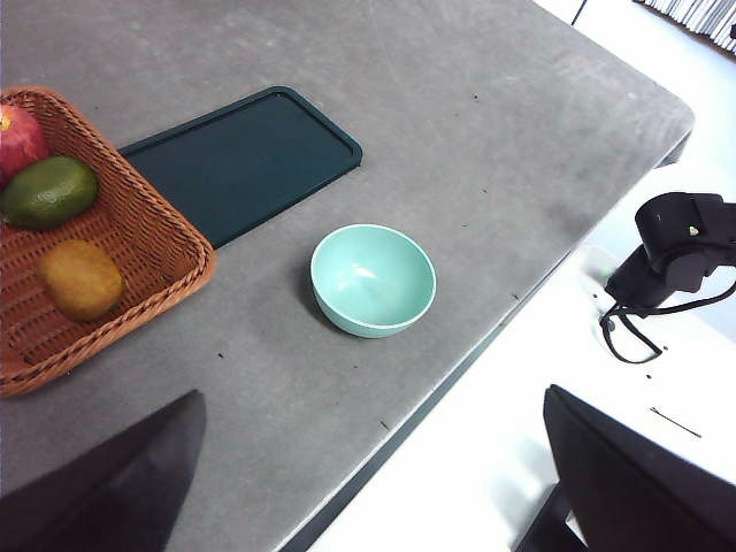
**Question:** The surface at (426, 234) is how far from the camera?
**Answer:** 61 cm

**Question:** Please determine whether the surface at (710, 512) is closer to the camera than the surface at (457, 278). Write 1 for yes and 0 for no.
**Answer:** 1

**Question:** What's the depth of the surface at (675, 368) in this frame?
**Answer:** 57 cm

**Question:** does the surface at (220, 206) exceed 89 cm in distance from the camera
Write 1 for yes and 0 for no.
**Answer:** 0

